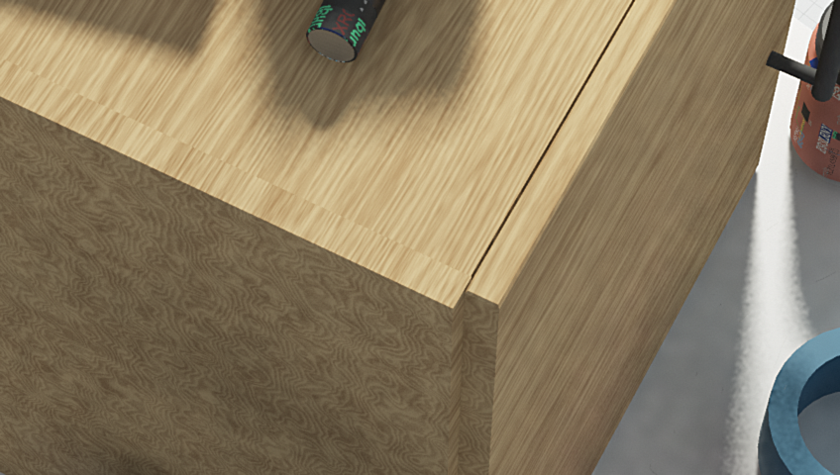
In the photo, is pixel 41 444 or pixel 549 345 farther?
pixel 41 444

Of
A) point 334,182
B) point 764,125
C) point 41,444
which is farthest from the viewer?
point 764,125

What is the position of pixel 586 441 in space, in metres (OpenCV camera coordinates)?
(0.082, 0.100, 1.327)

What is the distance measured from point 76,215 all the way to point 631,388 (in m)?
0.416

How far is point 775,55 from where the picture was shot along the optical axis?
4.381 ft

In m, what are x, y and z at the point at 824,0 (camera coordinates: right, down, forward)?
(0.344, -0.202, 2.300)

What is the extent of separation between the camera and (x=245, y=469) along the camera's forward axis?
1.214 meters

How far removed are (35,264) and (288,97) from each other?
0.178 metres

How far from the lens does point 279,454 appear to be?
1177 mm

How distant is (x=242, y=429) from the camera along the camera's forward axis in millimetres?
1174

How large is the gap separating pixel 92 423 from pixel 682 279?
0.325 m

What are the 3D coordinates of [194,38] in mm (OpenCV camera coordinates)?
(-85, -76, 1025)

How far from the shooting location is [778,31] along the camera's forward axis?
52.28 inches

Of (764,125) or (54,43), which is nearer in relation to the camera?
(54,43)

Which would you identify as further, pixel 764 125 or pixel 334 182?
pixel 764 125

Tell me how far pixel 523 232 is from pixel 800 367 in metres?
0.425

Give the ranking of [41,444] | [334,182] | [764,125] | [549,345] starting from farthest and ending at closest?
[764,125], [41,444], [549,345], [334,182]

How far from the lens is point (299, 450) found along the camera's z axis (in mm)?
1161

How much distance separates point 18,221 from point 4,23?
107mm

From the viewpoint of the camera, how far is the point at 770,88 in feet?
4.567

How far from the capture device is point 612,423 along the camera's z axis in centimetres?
138.5

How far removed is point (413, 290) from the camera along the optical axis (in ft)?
3.193

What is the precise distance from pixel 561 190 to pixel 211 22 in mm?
150
